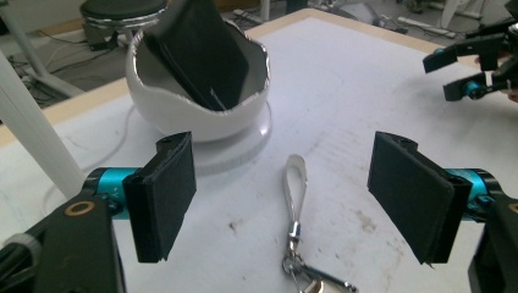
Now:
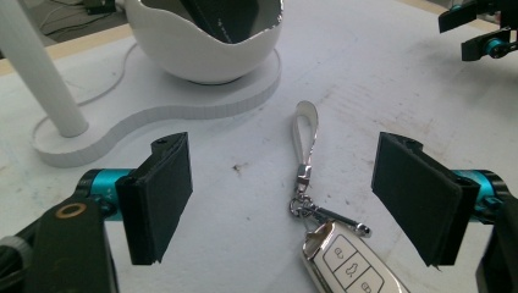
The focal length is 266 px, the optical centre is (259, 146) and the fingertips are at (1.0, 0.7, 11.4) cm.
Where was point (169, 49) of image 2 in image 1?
[166, 119]
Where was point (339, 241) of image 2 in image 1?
out of view
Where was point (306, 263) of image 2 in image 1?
out of view
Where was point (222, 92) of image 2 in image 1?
[219, 148]
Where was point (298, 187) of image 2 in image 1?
[290, 244]
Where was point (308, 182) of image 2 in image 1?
[298, 239]
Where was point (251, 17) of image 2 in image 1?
[241, 77]
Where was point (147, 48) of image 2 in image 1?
[145, 114]
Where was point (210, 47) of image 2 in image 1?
[203, 116]
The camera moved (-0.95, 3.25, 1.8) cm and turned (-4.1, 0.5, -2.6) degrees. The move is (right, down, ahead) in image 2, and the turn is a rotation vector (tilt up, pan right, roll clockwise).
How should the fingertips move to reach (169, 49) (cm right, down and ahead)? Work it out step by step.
Same point in image 1: (166, 119)
Lens distortion: small
Without the rotation = (166, 119) rotated by (4.1, -0.5, 2.6) degrees = (164, 95)
Disparity in y = 95 − 49 = 46 px
Pixels from centre = 95 − 146 = -51 px
Depth = (focal length × move down − pixels from centre × move ahead) / disparity = (266 × 3.25 − (-51) × 1.8) / 46 = (864.5 − (-91.8)) / 46 = 956.3 / 46 = 20.8 cm
Right of the camera = (x − centre x) × depth / focal length = (169 − 259) × 20.8 / 266 = -7.0 cm
Down from the camera = (y − centre y) × depth / focal length = (49 − 146) × 20.8 / 266 = -7.6 cm
Offset = (right, down, depth) − fingertips = (-7.0, -7.6, 20.8) − (1.0, 0.7, 11.4) = (-8.0, -8.3, 9.4) cm
Between the fingers? no
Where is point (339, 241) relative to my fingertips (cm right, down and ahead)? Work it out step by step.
Same point in image 1: out of view, so can't triangulate
Estimated depth ≈ 15.9 cm
Right of the camera = (x − centre x) × depth / focal length = (339 − 259) × 15.9 / 266 = 4.8 cm
Down from the camera = (y − centre y) × depth / focal length = (241 − 146) × 15.9 / 266 = 5.7 cm
Offset = (right, down, depth) − fingertips = (4.8, 5.7, 15.9) − (1.0, 0.7, 11.4) = (3.8, 5.0, 4.5) cm
Between the fingers? no
